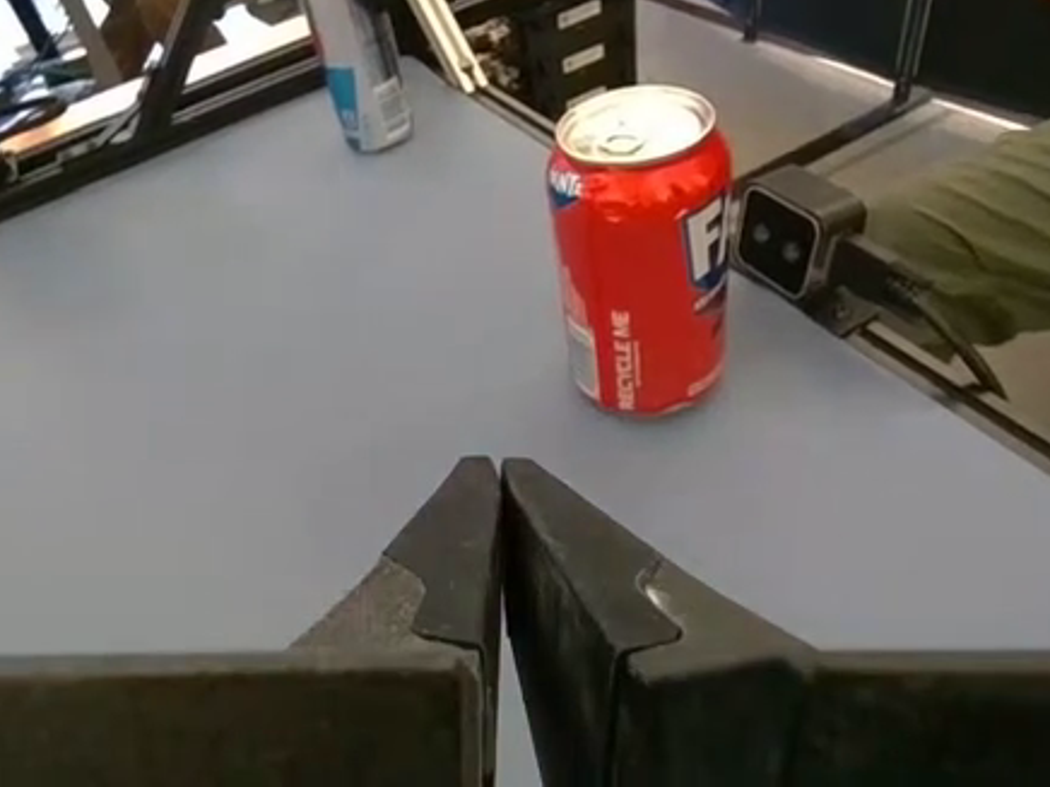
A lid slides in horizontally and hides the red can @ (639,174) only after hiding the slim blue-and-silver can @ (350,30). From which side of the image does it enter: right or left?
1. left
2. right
1.
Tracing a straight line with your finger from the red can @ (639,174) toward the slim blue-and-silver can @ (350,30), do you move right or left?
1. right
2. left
2.
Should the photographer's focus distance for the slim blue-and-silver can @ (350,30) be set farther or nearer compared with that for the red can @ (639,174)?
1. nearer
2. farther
2.
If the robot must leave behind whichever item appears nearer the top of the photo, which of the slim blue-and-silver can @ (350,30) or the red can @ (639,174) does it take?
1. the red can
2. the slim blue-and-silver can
1.
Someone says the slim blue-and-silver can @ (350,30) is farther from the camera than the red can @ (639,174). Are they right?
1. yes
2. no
1.
